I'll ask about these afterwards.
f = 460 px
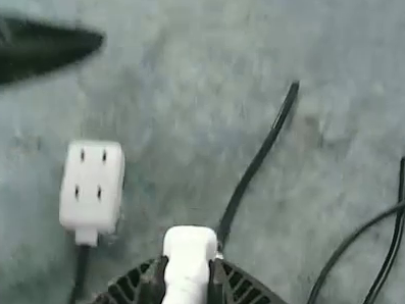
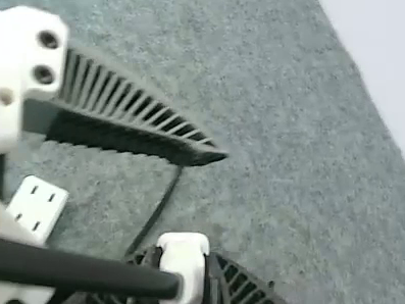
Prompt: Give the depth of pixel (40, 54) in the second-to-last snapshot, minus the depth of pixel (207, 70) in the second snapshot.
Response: -11 inches

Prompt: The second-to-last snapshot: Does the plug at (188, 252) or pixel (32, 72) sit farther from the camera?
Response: pixel (32, 72)

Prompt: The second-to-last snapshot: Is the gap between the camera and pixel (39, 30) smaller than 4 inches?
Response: no

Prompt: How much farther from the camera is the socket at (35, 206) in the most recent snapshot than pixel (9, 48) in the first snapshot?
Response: 6 inches

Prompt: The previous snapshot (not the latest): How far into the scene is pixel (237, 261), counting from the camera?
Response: 10 inches

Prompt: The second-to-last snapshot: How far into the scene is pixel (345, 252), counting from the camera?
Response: 10 inches

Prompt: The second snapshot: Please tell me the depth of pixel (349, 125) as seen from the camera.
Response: 19 inches

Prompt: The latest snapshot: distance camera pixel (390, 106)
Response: 20 inches

